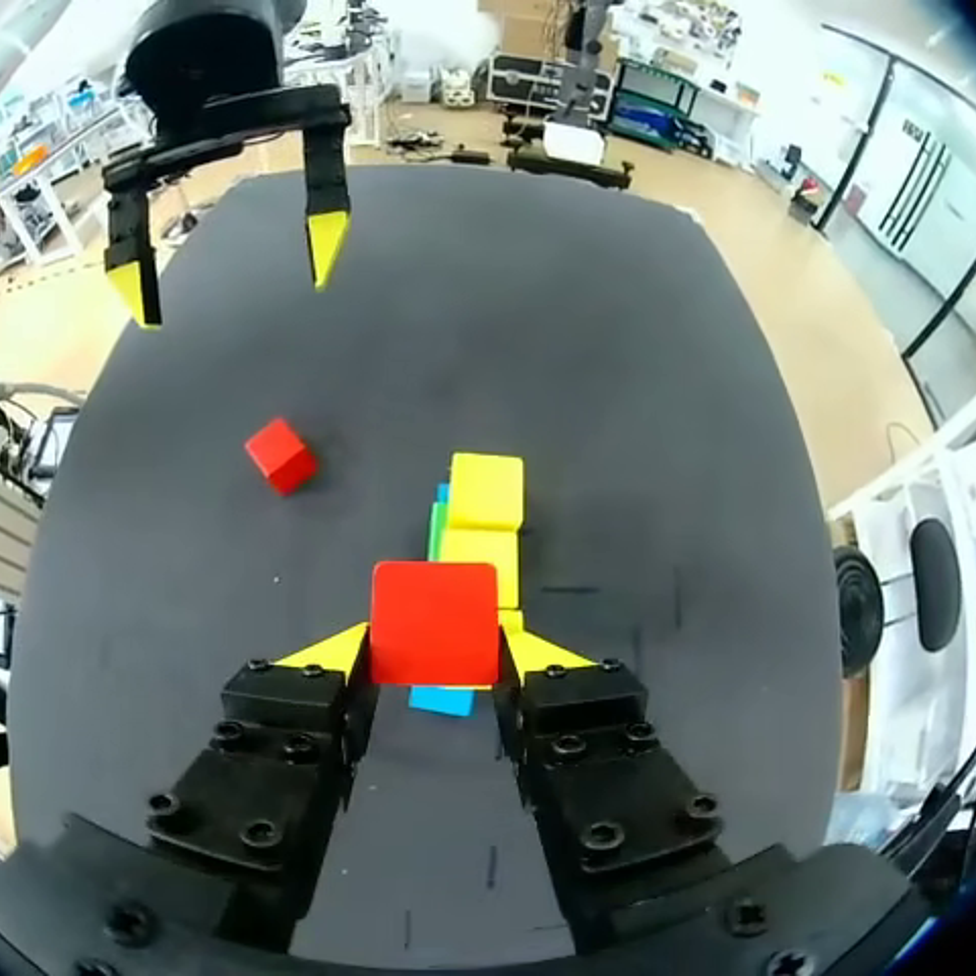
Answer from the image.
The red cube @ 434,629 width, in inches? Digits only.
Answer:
1.1
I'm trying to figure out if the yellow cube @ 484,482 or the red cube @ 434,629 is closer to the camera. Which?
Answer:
red cube
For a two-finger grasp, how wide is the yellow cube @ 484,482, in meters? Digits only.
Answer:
0.030
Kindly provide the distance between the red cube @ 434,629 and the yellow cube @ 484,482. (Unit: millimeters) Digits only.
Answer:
92
